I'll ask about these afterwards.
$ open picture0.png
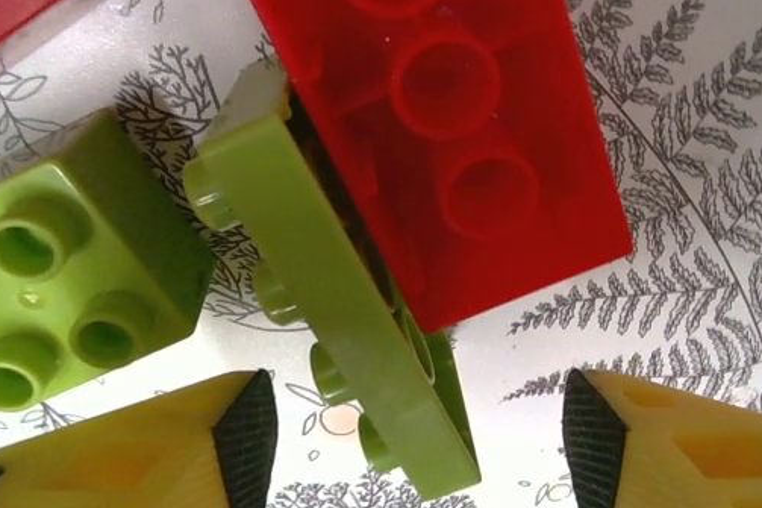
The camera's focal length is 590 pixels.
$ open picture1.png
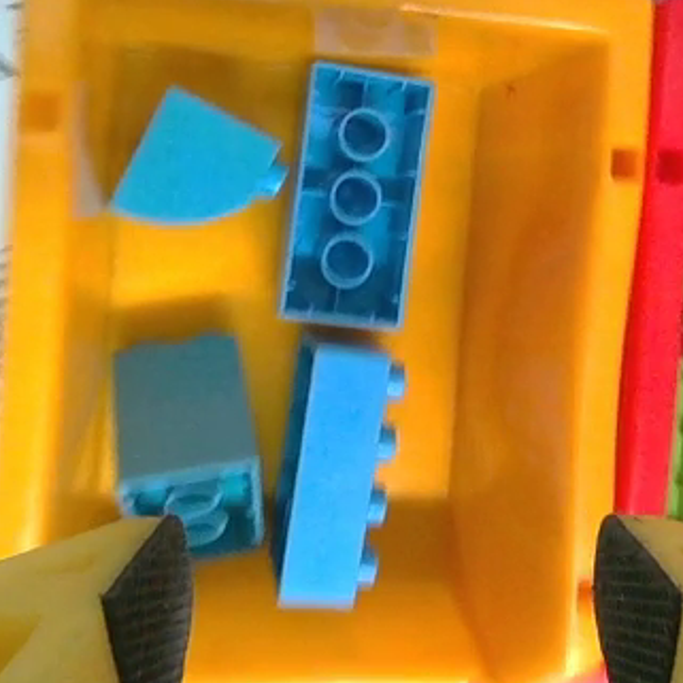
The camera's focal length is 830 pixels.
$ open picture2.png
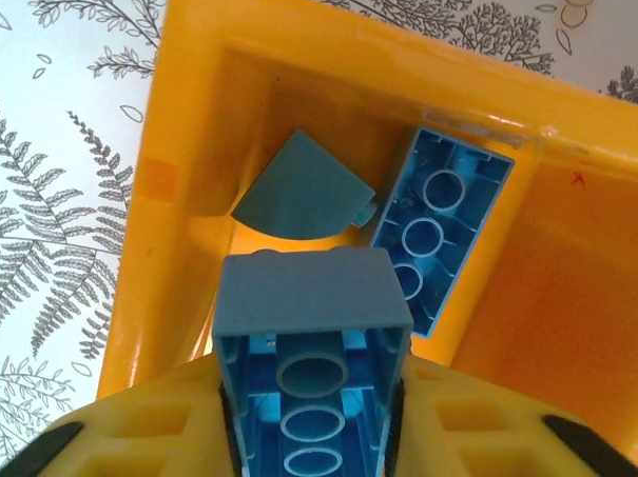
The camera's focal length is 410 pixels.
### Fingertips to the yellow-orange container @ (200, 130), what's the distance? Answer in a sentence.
The straight-line distance between the gripper tips and the yellow-orange container @ (200, 130) is 59 mm.

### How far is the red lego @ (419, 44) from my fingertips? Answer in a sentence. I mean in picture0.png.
The separation between the fingertips and the red lego @ (419, 44) measures 57 mm.

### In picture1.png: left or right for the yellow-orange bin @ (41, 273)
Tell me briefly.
Measured against the claw, the yellow-orange bin @ (41, 273) lies left.

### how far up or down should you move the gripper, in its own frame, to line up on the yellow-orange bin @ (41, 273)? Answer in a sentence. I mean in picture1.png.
Looking through the wrist camera, the vertical separation between the gripper's forward line and the yellow-orange bin @ (41, 273) is 5 mm up.

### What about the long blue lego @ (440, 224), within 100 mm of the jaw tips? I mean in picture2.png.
yep

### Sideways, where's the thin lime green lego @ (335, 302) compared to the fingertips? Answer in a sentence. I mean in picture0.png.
To be in line with the thin lime green lego @ (335, 302), the fingertips should slide 10 mm left.

